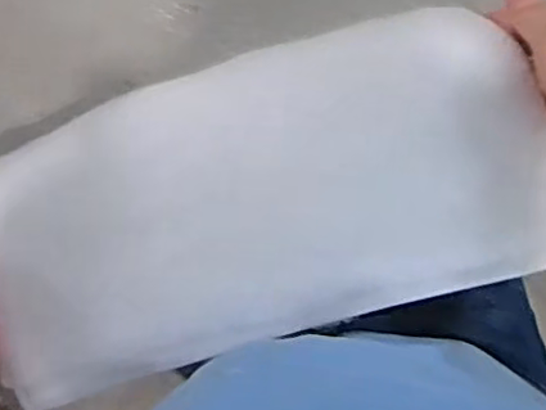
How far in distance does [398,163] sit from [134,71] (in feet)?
0.792

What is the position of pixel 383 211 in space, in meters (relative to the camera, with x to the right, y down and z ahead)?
(0.083, 0.005, 0.571)

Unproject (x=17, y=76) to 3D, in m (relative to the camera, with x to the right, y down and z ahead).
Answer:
(-0.224, -0.113, 0.631)

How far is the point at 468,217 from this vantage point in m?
0.562

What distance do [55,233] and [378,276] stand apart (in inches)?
9.90

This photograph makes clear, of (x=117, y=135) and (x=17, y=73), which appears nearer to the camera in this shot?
(x=117, y=135)

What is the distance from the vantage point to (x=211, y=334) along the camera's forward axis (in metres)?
0.586

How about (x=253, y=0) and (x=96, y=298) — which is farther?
(x=253, y=0)

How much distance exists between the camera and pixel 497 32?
21.30 inches

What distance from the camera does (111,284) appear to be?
22.64 inches

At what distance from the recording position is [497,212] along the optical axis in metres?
0.557

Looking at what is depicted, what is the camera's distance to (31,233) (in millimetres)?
558

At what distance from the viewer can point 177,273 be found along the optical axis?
1.908 ft

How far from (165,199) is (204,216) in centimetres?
3.4

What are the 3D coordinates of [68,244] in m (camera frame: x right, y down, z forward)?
(-0.159, 0.031, 0.565)

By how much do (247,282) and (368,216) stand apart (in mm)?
107

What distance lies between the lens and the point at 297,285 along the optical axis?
1.914 ft

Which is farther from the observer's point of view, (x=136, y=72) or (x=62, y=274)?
(x=136, y=72)

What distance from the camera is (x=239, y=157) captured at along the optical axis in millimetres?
574

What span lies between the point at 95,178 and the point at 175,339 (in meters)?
0.142
